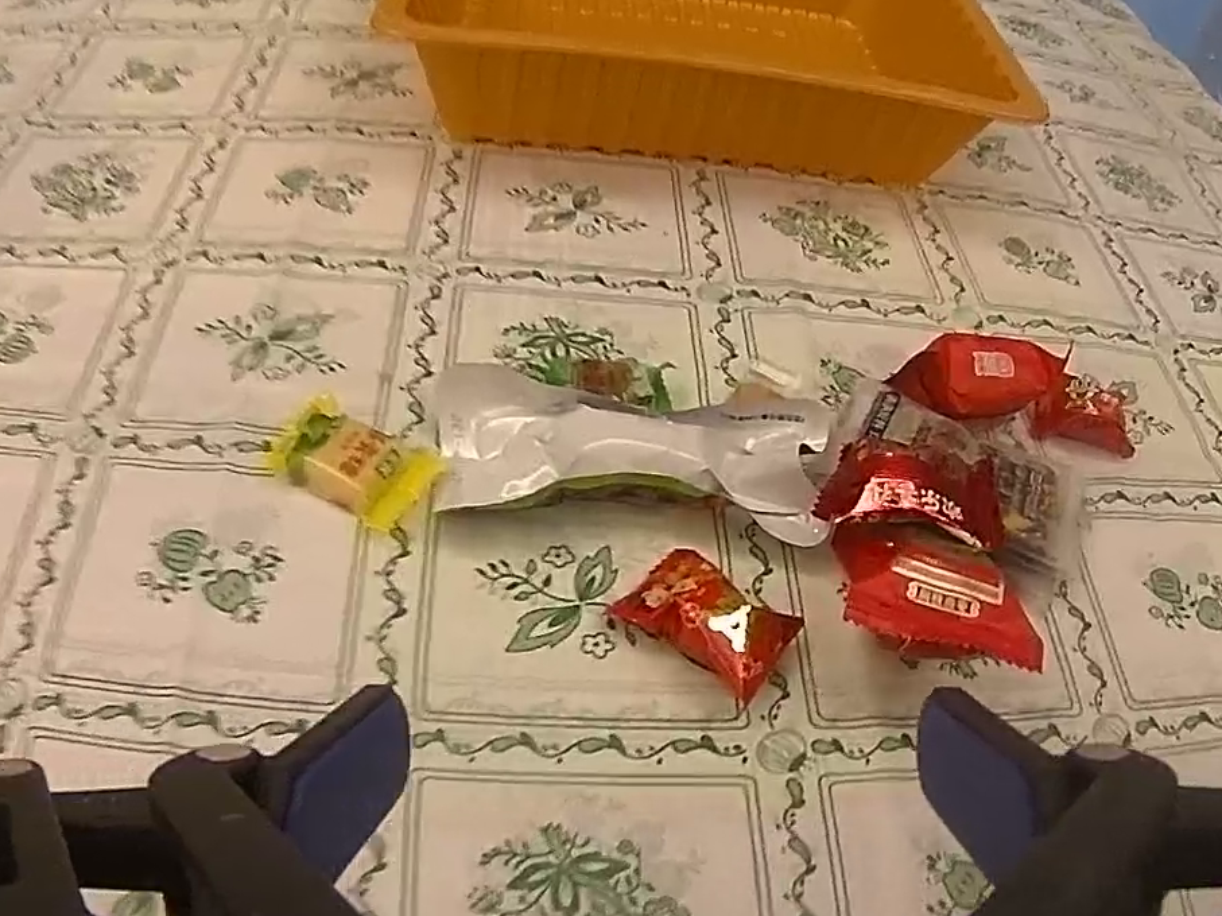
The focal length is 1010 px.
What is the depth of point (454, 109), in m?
0.380
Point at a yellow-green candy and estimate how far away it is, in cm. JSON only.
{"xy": [355, 464], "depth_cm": 27.1}
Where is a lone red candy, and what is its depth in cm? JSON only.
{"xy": [705, 625], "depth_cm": 25.0}
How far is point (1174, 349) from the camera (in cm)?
39.8
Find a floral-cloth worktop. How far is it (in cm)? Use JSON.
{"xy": [22, 309], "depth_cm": 29.8}
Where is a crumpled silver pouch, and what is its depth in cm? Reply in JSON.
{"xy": [621, 457], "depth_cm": 27.7}
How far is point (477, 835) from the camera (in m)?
0.222
